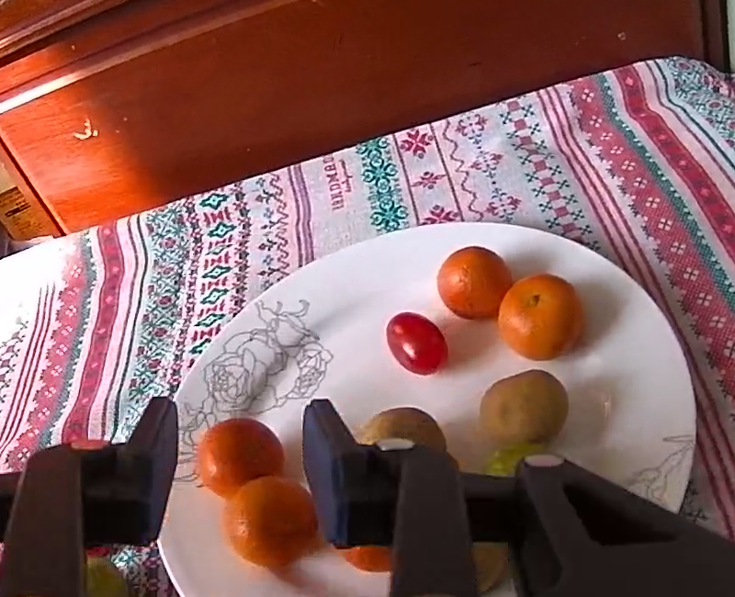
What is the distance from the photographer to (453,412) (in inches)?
10.02

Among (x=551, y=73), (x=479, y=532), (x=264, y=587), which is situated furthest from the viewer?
(x=551, y=73)

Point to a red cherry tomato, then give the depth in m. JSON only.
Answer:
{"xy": [416, 343], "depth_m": 0.264}

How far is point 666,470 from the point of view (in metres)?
0.202

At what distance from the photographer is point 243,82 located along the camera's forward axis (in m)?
0.356

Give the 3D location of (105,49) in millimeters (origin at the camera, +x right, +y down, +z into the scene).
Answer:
(-140, -137, 337)

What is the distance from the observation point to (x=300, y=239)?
35.0 centimetres

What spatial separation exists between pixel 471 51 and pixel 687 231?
0.150 meters

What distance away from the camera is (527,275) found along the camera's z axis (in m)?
0.279

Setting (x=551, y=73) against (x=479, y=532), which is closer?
(x=479, y=532)

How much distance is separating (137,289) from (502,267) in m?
0.204

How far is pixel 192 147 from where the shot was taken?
383 mm

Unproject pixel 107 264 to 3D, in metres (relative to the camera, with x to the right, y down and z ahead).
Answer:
(-0.152, -0.020, 0.382)

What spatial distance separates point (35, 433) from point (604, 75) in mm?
353

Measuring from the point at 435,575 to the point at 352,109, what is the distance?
13.01 inches

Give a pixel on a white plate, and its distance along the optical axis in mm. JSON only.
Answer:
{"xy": [638, 426], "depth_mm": 220}

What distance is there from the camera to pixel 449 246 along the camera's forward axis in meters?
0.305

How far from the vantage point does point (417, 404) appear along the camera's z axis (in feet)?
0.858
